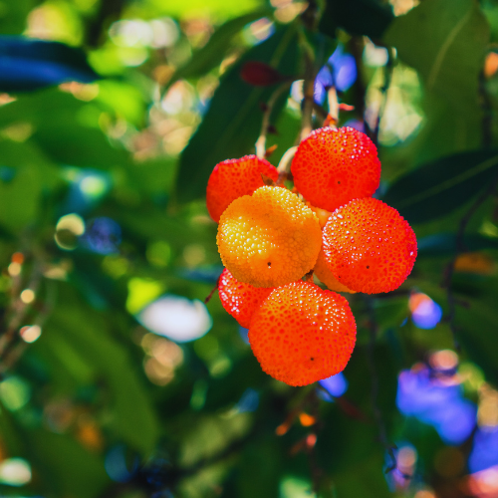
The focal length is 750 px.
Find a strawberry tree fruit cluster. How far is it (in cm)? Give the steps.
Pixel: (306, 247)
Opposite edges: (288, 382), (324, 127)
Apparent size = √((324 − 288)² + (382 − 127)²) = 258 px
Actual size ≈ 4.7 cm
Depth = focal length × actual size / apparent size = 750 × 4.7 / 258 = 13.7 cm
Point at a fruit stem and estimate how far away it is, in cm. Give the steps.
Pixel: (267, 120)
Opposite edges: (257, 155), (285, 82)
Apparent size = √((285 − 257)² + (155 − 82)²) = 78 px
Actual size ≈ 1.6 cm
Depth = focal length × actual size / apparent size = 750 × 1.6 / 78 = 15.4 cm
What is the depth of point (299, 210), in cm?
13.7
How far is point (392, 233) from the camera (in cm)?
13.8
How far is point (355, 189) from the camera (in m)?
0.144
